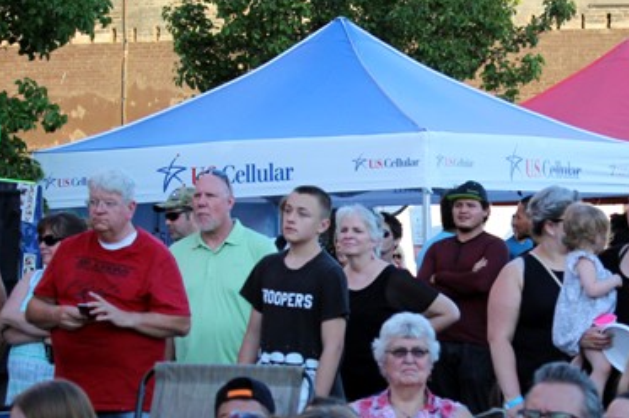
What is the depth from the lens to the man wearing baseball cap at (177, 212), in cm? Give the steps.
Edges: (178, 188), (177, 241)
Actual size parallel to the image plane ≈ 32.2 cm
Size in the image = sqrt((178 - 177)^2 + (241 - 188)^2) = 53 px
Focal length ≈ 1840 px
Depth = focal length * actual size / size in the image = 1840 * 32.2 / 53 = 1117.9 cm
